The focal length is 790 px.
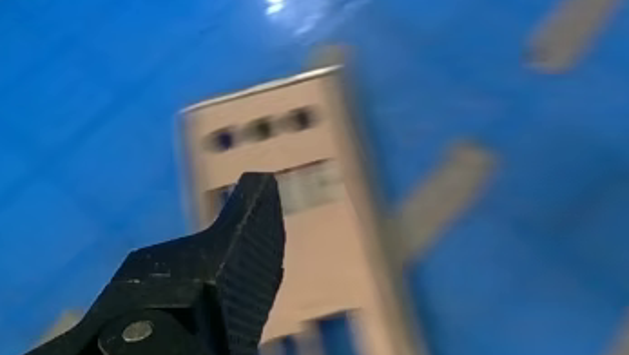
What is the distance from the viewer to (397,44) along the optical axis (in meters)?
0.259

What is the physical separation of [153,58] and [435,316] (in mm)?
132

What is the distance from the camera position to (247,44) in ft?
0.892

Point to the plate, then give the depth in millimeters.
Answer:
[314,297], 223 millimeters

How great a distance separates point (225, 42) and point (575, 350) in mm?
152

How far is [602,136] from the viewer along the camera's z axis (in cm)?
22.7

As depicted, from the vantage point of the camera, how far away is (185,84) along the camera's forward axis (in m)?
0.271

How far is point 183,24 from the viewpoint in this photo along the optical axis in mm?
281

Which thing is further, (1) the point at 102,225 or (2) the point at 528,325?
(1) the point at 102,225

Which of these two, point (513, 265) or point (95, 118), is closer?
point (513, 265)

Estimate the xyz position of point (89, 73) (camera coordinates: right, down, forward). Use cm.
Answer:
(-7.3, -3.5, 28.1)

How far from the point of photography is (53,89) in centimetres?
28.2

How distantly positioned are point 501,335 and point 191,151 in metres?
0.112

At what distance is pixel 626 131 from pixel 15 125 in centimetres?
19.5

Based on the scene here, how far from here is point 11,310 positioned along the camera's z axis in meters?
0.249

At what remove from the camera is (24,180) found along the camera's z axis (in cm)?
26.9

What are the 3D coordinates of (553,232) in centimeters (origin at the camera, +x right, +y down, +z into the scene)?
(6.8, 1.6, 21.8)
